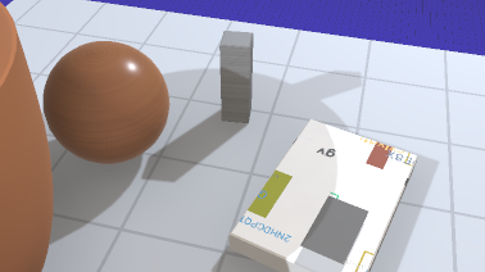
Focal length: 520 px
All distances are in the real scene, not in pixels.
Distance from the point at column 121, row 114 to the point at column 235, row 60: 7.4 cm
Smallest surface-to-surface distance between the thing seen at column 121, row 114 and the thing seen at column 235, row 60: 3.2 cm
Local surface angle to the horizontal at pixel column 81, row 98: 49 degrees
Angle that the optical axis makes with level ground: 42 degrees
